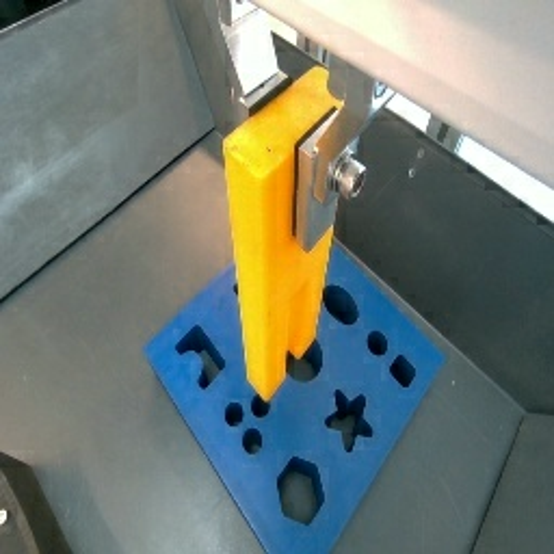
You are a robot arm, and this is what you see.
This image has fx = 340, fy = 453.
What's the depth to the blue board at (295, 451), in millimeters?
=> 314
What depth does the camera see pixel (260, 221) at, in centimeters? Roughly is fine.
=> 13
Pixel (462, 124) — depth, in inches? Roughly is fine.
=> 3
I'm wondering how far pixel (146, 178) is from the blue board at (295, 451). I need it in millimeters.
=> 379
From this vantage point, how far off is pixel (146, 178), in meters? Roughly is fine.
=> 0.52
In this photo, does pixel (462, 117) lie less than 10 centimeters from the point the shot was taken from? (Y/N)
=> Y
